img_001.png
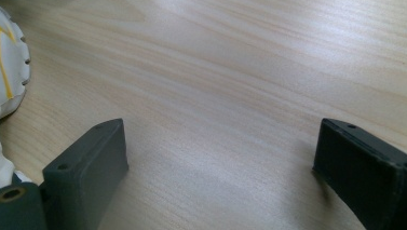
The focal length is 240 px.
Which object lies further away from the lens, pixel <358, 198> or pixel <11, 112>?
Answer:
Pixel <11, 112>
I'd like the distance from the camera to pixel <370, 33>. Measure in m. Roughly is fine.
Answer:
Approx. 0.14 m
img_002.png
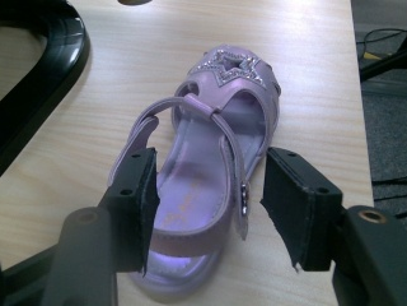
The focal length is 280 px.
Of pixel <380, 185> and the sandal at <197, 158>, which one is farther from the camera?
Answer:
Pixel <380, 185>
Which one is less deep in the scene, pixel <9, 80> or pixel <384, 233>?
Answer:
Pixel <384, 233>
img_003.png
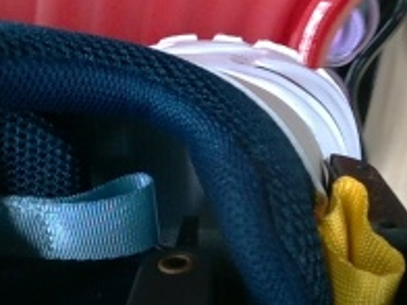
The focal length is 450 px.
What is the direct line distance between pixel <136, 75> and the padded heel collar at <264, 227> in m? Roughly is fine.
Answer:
Approx. 0.04 m
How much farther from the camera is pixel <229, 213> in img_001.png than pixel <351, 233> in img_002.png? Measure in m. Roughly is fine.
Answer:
0.03 m
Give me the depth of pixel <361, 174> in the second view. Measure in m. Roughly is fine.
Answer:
Approx. 0.19 m
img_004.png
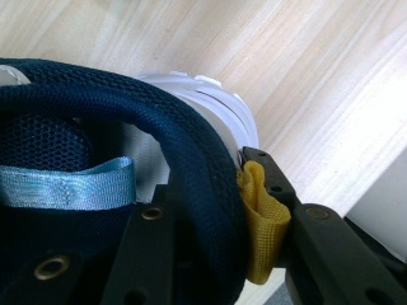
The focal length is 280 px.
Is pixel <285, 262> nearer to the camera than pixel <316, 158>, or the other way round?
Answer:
Pixel <285, 262>
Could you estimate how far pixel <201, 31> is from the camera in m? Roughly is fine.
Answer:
Approx. 0.20 m
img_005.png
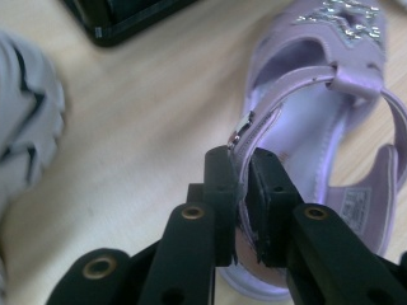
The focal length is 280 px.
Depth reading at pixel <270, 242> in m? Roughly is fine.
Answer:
Approx. 0.08 m
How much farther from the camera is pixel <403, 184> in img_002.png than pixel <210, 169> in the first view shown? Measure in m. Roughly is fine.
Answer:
0.90 m
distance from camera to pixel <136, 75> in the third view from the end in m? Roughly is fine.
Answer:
Approx. 0.08 m
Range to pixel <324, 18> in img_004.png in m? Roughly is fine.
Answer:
Approx. 0.20 m
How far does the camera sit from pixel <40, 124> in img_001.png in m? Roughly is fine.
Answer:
Approx. 0.11 m
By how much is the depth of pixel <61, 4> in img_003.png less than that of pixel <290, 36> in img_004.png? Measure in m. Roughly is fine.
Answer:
0.03 m
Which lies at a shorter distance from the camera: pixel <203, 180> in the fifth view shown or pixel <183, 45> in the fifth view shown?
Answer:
Pixel <203, 180> in the fifth view shown
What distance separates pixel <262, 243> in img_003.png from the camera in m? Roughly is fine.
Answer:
Approx. 0.07 m
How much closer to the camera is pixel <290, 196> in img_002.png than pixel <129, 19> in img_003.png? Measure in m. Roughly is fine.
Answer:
0.09 m
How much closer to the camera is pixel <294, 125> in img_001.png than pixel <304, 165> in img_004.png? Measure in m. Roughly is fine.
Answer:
0.11 m
